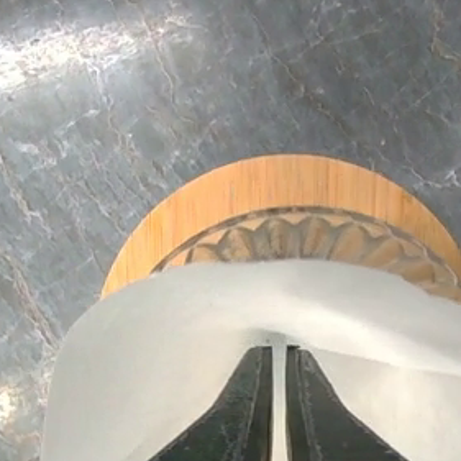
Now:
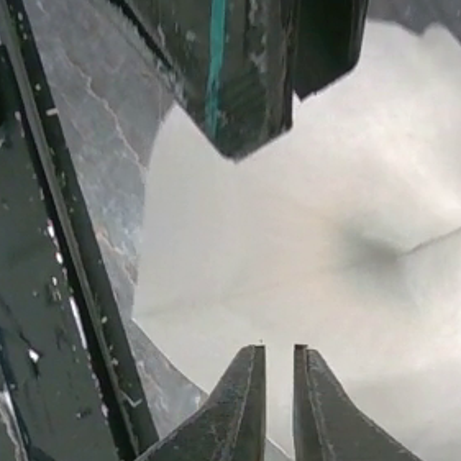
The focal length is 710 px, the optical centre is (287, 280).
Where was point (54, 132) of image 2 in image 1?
out of view
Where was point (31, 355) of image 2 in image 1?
out of view
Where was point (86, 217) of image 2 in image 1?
out of view
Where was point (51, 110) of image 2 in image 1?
out of view
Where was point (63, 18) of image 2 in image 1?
out of view
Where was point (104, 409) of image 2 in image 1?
out of view
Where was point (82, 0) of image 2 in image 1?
out of view
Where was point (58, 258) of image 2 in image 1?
out of view
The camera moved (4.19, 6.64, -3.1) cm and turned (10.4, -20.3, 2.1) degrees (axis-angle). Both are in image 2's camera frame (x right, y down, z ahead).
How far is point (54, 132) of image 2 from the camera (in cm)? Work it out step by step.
Same point in image 1: out of view, so can't triangulate
Estimated depth ~ 43.6 cm
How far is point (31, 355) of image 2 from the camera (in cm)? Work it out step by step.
Same point in image 1: out of view, so can't triangulate
Estimated depth ~ 43.3 cm
